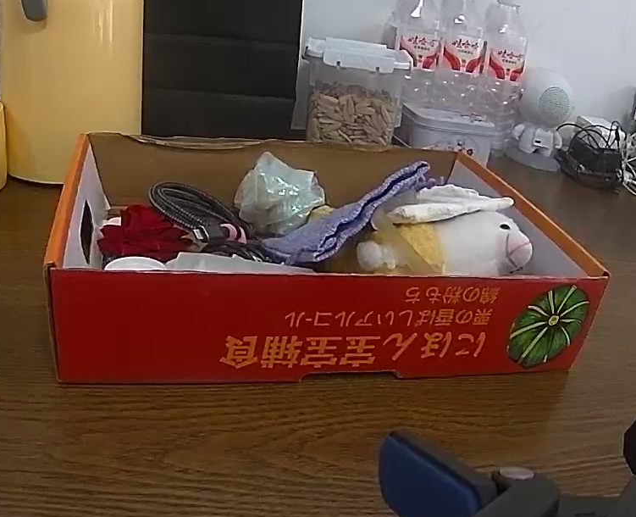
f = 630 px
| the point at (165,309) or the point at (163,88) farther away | the point at (163,88) |
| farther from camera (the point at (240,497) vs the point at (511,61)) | the point at (511,61) |
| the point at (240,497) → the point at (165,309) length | 9.7cm |
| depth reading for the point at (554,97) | 80.7cm |
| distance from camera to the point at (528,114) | 83.5cm |
